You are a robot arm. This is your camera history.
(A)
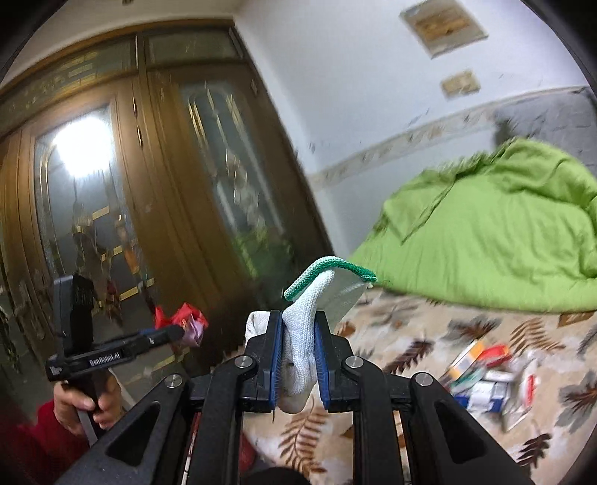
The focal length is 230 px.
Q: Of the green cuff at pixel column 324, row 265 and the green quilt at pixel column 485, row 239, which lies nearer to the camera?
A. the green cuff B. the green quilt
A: A
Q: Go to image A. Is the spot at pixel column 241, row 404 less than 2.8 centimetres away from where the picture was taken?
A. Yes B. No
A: B
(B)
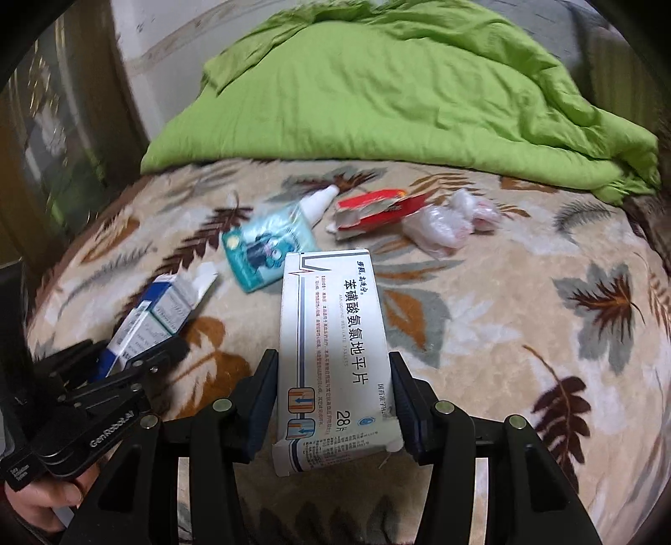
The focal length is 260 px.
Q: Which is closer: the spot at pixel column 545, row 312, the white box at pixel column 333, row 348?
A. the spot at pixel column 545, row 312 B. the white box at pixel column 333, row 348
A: B
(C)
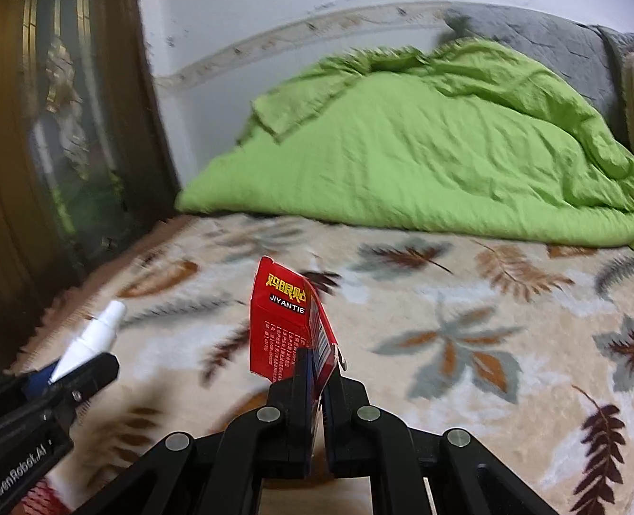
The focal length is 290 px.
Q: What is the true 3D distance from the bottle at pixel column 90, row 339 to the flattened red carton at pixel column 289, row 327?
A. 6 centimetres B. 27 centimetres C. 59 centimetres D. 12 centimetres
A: D
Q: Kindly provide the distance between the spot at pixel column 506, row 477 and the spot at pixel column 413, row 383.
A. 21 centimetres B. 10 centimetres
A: A
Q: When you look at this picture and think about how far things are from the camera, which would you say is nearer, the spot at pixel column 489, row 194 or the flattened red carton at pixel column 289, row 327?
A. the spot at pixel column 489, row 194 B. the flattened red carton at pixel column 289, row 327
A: B
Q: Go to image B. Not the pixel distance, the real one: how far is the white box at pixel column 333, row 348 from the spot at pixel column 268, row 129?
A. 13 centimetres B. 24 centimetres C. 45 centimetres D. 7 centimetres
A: C
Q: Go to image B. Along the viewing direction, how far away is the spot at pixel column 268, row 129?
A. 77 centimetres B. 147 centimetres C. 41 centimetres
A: C
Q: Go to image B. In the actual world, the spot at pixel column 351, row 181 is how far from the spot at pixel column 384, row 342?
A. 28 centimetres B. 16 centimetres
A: A
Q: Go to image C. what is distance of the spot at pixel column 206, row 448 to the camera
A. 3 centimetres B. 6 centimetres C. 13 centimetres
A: B
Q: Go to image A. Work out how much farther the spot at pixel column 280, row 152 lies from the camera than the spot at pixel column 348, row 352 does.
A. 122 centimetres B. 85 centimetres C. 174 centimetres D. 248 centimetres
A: A
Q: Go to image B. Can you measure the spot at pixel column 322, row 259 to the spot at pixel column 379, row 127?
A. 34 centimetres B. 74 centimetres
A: A
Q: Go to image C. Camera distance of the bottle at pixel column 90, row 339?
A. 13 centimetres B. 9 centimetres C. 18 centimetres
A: A
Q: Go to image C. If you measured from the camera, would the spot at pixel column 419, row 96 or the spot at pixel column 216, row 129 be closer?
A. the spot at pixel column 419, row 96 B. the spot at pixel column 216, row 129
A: A
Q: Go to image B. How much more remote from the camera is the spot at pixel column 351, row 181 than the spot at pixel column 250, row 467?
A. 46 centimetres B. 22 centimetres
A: B
